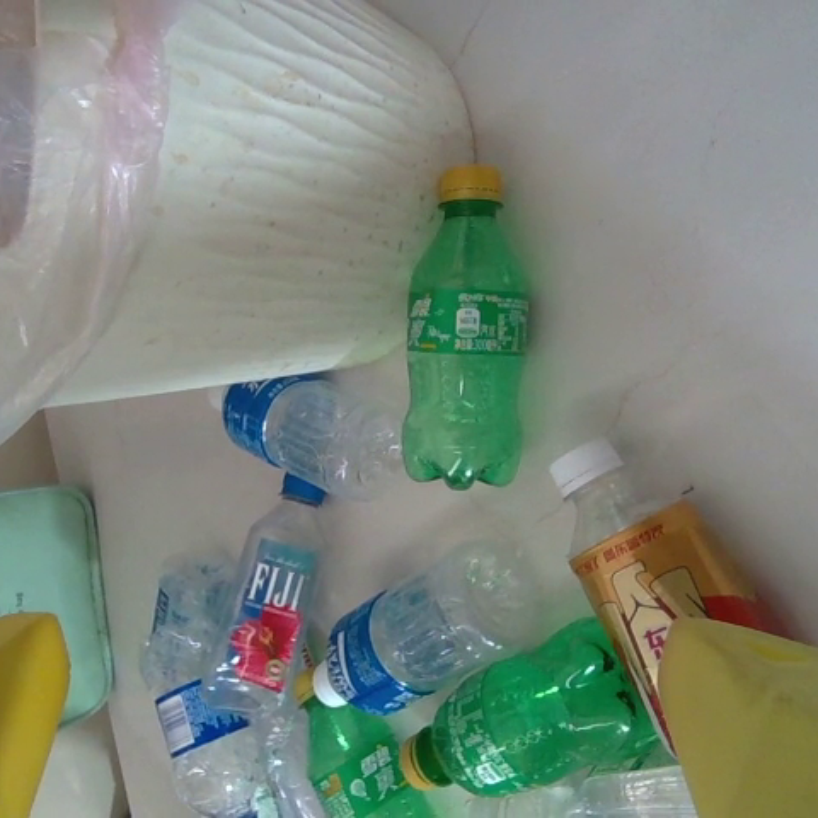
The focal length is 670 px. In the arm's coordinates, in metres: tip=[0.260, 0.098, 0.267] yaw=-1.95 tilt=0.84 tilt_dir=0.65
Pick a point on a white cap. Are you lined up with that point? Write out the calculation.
White cap: at (593, 459)
Going straight down, the gripper lands at: (788, 460)
Error right in the image ≈ -0.069 m
Error up in the image ≈ -0.004 m
Image right, in the arm's axes = (cos(yaw), sin(yaw)) = (cos(-1.95), sin(-1.95)) = (-0.370, -0.929)
Image up, in the arm's axes = (-sin(yaw), cos(yaw)) = (0.929, -0.370)
Move = error right × image right + error up × image up = -0.069 × (-0.370, -0.929) + (-0.004) × (0.929, -0.370) = (0.022, 0.066) m
Goal = tip + move = (0.260, 0.098) + (0.022, 0.066) = (0.282, 0.164) m
Length of the move = √(0.022² + 0.066²) = 0.070 m
Lined up (within 0.02 m)? 0.070 ≥ 0.02, so no
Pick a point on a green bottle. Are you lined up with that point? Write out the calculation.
Green bottle: at (553, 711)
Going straight down, the gripper lands at: (788, 460)
Error right in the image ≈ -0.077 m
Error up in the image ≈ -0.119 m
Image right, in the arm's axes = (cos(yaw), sin(yaw)) = (cos(-1.95), sin(-1.95)) = (-0.370, -0.929)
Image up, in the arm's axes = (-sin(yaw), cos(yaw)) = (0.929, -0.370)
Move = error right × image right + error up × image up = -0.077 × (-0.370, -0.929) + (-0.119) × (0.929, -0.370) = (-0.082, 0.116) m
Goal = tip + move = (0.260, 0.098) + (-0.082, 0.116) = (0.178, 0.214) m
Length of the move = √((-0.082)² + 0.116²) = 0.142 m
Lined up (within 0.02 m)? 0.142 ≥ 0.02, so no
